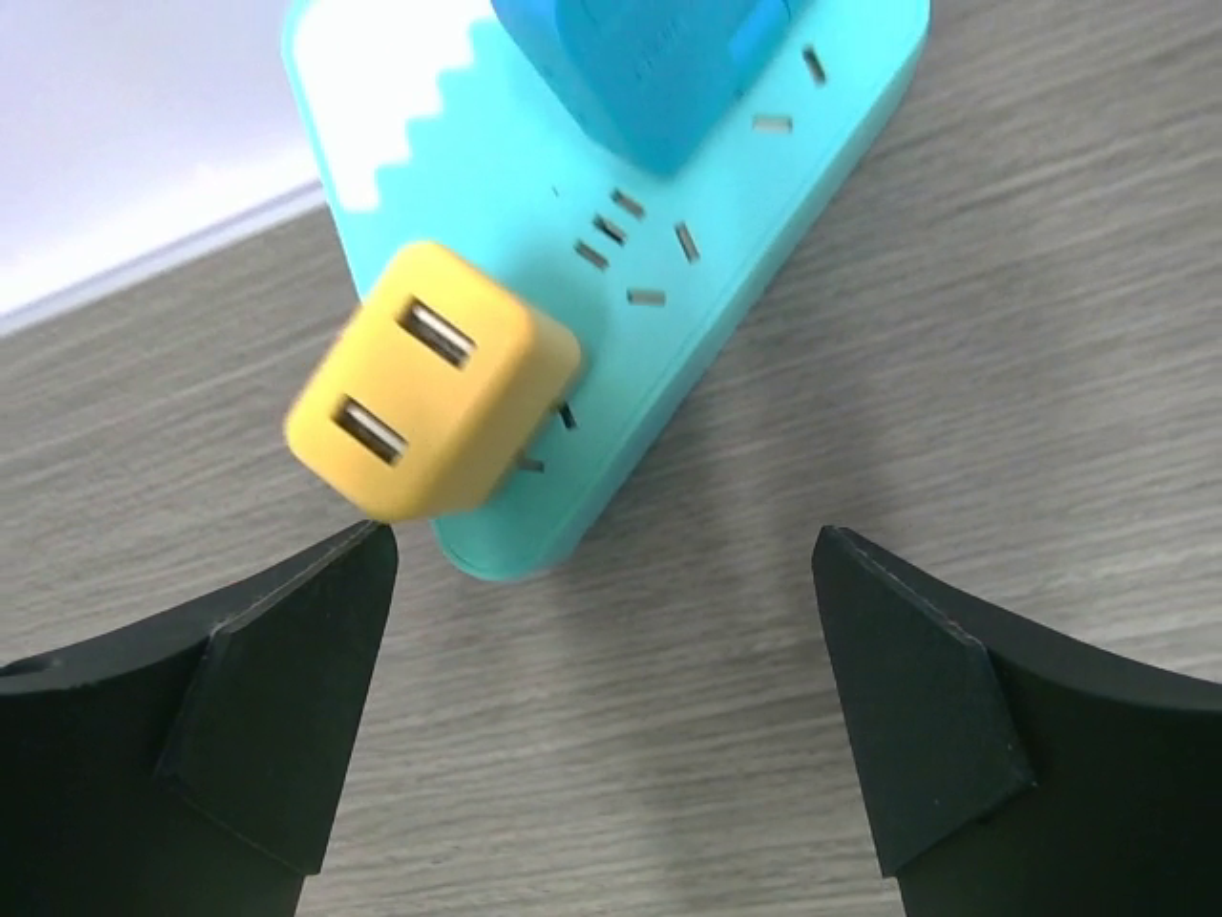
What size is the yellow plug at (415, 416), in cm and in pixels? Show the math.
Actual span ≈ 3.8 cm
Edge pixels: (355, 504), (504, 289)
Apparent span = sqrt((504 - 355)^2 + (504 - 289)^2) = 262 px
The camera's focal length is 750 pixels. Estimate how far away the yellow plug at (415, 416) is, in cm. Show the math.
Depth = focal length * actual span / apparent span = 750 * 3.8 / 262 = 10.9 cm
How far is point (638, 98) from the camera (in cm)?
12.0
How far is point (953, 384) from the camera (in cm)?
15.9
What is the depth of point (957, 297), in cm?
16.1
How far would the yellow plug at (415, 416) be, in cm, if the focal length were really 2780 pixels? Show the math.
Depth = focal length * actual span / apparent span = 2780 * 3.8 / 262 = 40.3 cm
